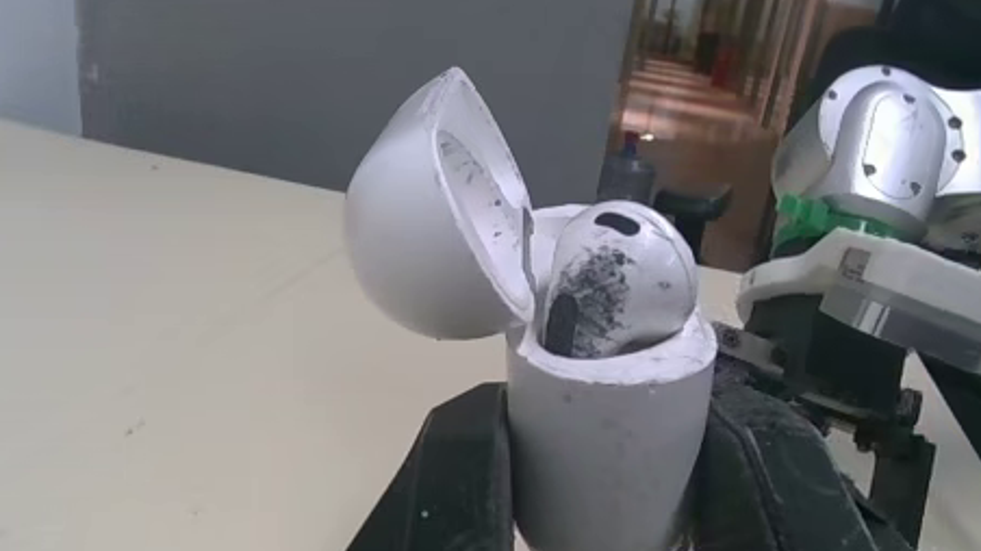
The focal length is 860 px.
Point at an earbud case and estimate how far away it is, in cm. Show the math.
Position in the image: (448, 241)
Edge pixels: (358, 168), (684, 502)
Apparent size = sqrt((684 - 358)**2 + (502 - 168)**2) = 467 px
Actual size ~ 4.3 cm
Depth = focal length * actual size / apparent size = 860 * 4.3 / 467 = 7.9 cm
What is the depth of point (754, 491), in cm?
7.0
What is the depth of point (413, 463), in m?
0.075
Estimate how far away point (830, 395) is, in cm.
26.4
